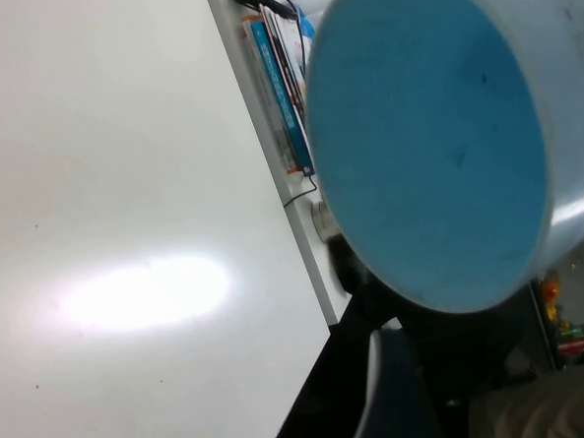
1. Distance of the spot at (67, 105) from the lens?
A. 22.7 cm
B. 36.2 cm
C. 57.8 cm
C
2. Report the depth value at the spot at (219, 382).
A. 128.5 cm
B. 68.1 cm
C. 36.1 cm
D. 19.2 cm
B
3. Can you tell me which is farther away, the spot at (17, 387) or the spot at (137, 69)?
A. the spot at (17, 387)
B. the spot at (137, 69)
B
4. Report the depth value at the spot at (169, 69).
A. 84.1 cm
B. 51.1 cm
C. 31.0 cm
A
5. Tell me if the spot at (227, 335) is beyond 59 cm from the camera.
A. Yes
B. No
A
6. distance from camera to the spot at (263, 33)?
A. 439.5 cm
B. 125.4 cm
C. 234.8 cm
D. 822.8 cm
B
